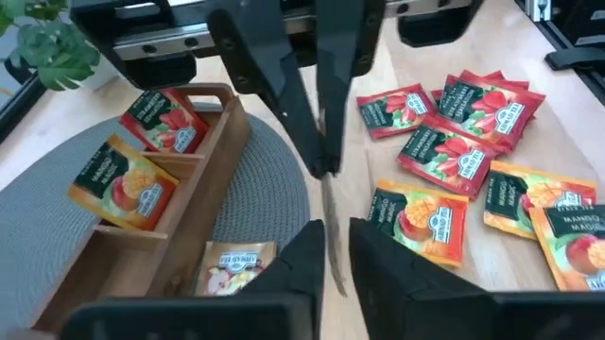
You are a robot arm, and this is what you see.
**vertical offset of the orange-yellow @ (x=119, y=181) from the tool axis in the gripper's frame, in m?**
Move the gripper 0.042 meters down.

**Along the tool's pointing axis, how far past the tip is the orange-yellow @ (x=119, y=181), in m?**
0.150 meters ahead.

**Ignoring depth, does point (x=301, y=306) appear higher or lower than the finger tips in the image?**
In the image, point (x=301, y=306) appears lower than the finger tips.

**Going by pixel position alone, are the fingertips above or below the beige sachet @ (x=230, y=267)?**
The fingertips appear above the beige sachet @ (x=230, y=267) in the picture.

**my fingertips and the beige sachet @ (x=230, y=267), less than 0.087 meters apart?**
No.

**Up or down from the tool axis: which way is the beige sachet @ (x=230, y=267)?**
You'd move down.

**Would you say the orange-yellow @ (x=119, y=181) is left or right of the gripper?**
Left!

